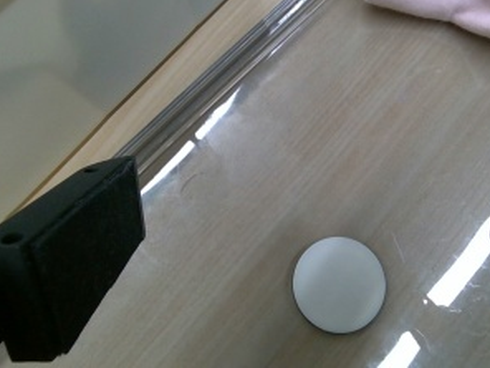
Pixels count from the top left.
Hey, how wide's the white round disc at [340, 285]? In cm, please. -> ~3.6 centimetres
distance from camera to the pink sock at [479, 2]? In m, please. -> ~0.169 metres
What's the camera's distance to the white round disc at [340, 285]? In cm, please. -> ~13.8 centimetres
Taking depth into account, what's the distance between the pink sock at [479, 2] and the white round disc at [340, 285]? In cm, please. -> ~14.6 centimetres
